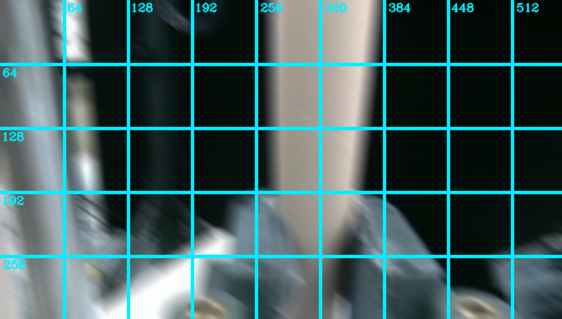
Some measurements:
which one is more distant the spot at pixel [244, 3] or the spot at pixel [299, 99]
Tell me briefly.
The spot at pixel [244, 3], I'd say.

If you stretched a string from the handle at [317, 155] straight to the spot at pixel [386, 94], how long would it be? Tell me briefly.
About 116.5 cm.

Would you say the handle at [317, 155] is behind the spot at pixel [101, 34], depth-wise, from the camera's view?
no

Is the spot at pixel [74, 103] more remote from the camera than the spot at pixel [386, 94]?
yes

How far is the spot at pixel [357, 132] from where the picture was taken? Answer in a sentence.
The depth is 8.7 cm.

